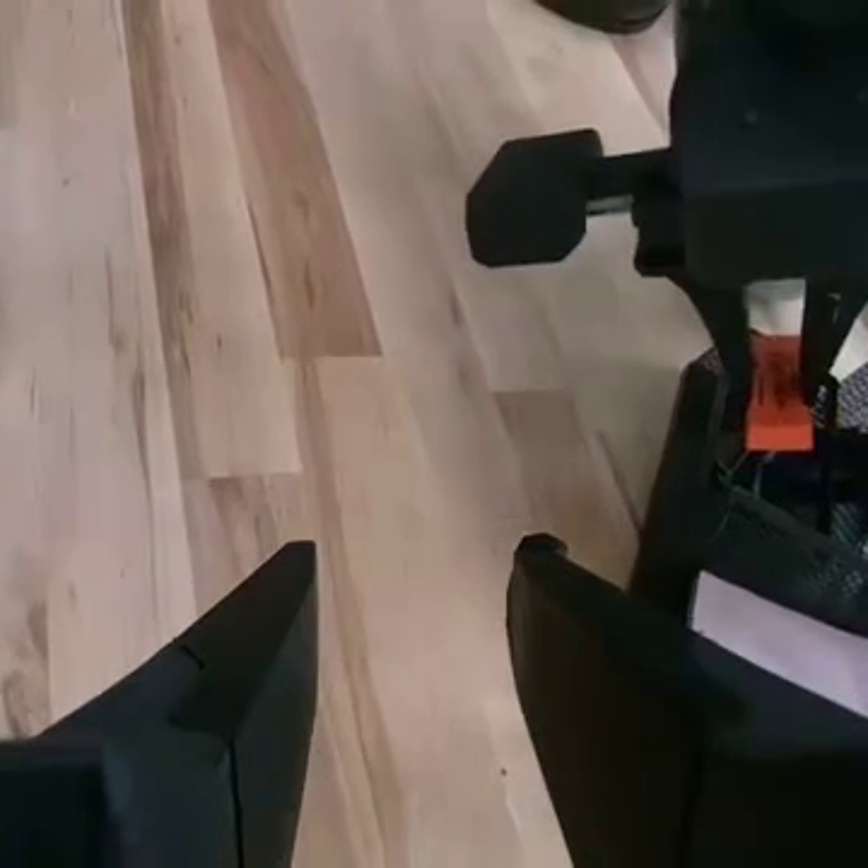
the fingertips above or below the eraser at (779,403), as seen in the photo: below
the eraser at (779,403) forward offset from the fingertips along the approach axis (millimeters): 183
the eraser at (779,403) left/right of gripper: right
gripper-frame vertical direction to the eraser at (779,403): down
